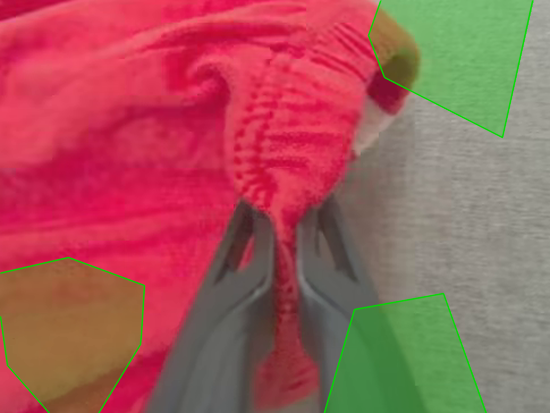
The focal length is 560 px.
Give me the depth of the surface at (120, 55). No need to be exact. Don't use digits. Sixteen centimetres.
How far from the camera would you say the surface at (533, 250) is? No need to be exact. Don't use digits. Sixteen centimetres.
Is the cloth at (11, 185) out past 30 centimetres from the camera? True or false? False.
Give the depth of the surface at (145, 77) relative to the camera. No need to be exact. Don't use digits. Fifteen centimetres.
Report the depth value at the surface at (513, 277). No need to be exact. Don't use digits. Fifteen centimetres.
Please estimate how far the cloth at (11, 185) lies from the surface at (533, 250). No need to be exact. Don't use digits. Sixteen centimetres.
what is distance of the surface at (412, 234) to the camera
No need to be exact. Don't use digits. Seventeen centimetres.
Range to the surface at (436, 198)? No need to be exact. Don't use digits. Eighteen centimetres.
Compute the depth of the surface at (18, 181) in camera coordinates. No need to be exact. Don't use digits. Seventeen centimetres.
